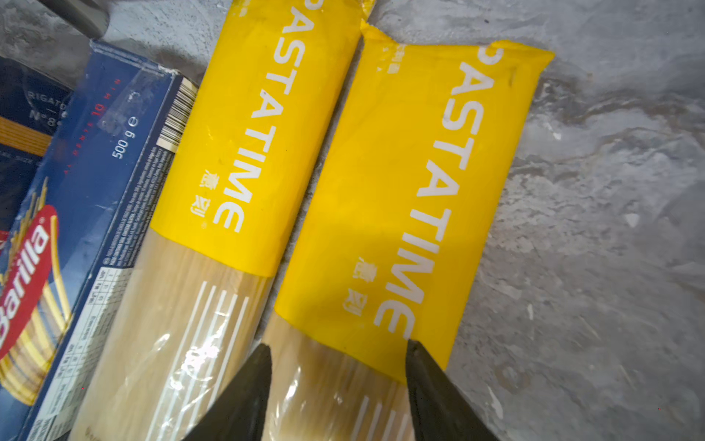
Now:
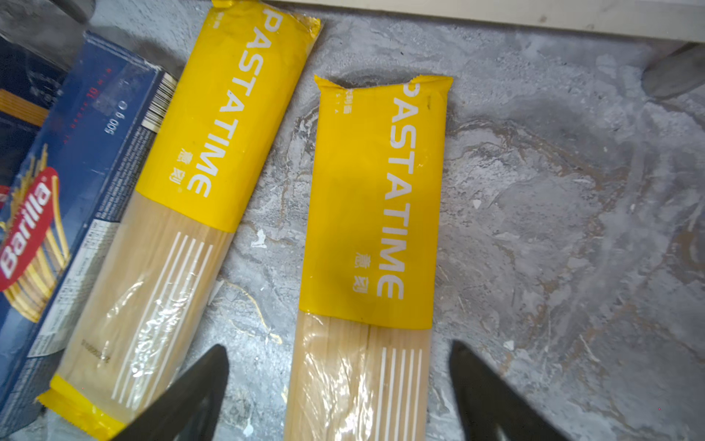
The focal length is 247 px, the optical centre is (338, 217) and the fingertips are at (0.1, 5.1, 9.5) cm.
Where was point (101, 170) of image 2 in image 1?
[109, 204]
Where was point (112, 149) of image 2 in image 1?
[121, 177]
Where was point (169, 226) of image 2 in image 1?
[191, 274]
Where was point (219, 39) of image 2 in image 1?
[247, 29]
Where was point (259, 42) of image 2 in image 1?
[298, 25]
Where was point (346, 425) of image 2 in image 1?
out of view
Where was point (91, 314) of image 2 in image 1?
[100, 388]
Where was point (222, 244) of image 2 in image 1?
[260, 293]
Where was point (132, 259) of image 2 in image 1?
[146, 319]
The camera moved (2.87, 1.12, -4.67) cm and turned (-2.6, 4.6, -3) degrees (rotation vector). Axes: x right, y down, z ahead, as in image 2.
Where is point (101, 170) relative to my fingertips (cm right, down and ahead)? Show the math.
Same point in image 1: (109, 204)
Lens distortion: small
Corrected for the turn = (109, 204) rotated by (2.6, -4.6, 3) degrees = (69, 178)
Shift in x = 69 - 101 = -32 px
Pixels from centre = 69 - 338 = -269 px
Depth = (focal length · move right - pixels from centre · move ahead) / shift = (247 · 2.87 - (-269) · (-4.67)) / (-32) = (708.89 - 1256.23) / (-32) = -547.34 / (-32) = 17.1 cm
Right of the camera ≈ -16.4 cm
Down from the camera ≈ -3.1 cm
Offset = (right, down, depth) - fingertips = (-16.4, -3.1, 17.1) - (0.1, 5.1, 9.5) = (-16.5, -8.2, 7.6) cm
Between the fingers? no
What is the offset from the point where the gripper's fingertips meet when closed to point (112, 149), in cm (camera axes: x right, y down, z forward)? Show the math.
Same point in image 1: (121, 177)
Lens distortion: small
Corrected for the turn = (121, 177) rotated by (2.6, -4.6, 3) degrees = (84, 149)
Shift in x = 84 - 112 = -28 px
Pixels from centre = 84 - 338 = -254 px
Depth = (focal length · move right - pixels from centre · move ahead) / shift = (247 · 2.87 - (-254) · (-4.67)) / (-28) = (708.89 - 1186.18) / (-28) = -477.29 / (-28) = 17.0 cm
Right of the camera ≈ -15.6 cm
Down from the camera ≈ -4.3 cm
Offset = (right, down, depth) - fingertips = (-15.6, -4.3, 17.0) - (0.1, 5.1, 9.5) = (-15.7, -9.4, 7.5) cm
Between the fingers? no
